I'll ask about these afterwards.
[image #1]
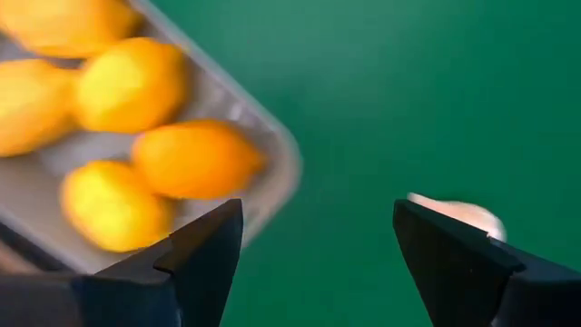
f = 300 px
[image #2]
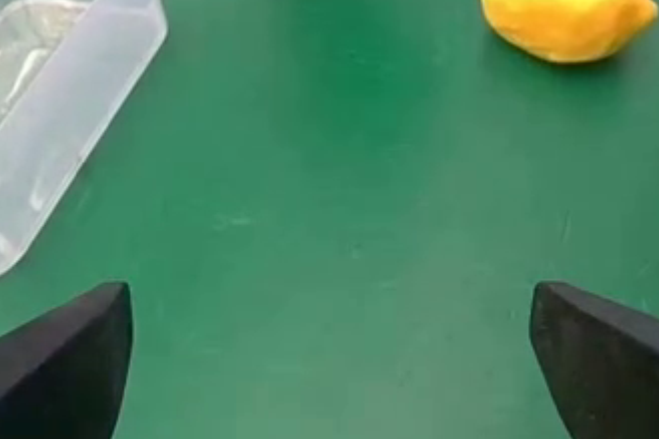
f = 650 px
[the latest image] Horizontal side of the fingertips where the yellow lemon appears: right
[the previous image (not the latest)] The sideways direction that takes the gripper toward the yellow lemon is left.
